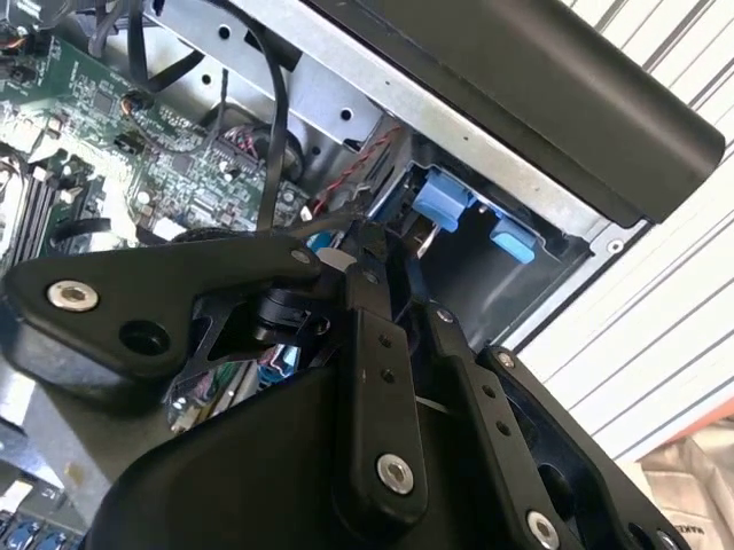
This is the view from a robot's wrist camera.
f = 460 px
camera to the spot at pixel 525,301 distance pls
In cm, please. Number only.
17.8

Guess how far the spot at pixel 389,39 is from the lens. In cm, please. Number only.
12.4

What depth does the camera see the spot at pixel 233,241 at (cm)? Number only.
10.0

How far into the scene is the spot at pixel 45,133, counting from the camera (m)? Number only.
0.300

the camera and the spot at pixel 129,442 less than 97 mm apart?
yes

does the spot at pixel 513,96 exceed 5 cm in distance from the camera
yes

